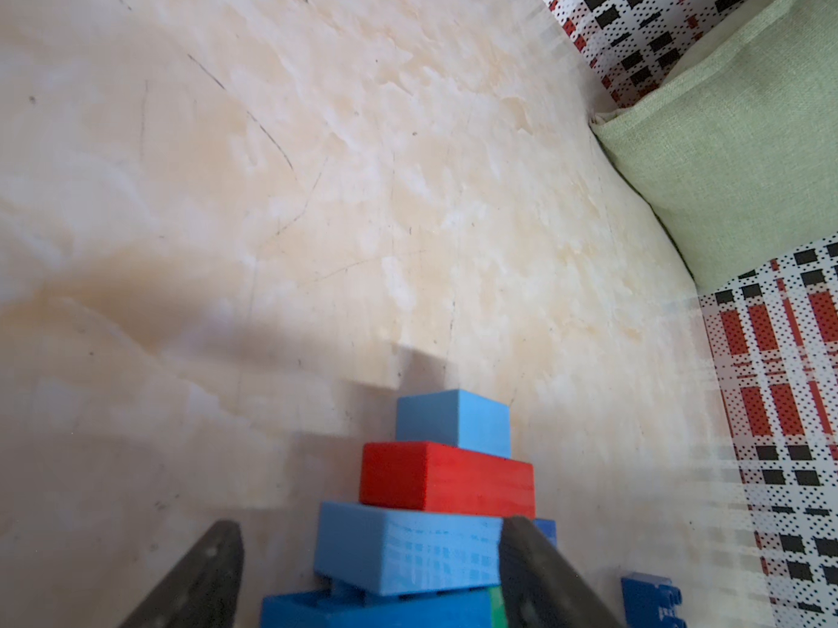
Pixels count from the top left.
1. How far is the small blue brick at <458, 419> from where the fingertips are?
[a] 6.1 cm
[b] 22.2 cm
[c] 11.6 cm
[a]
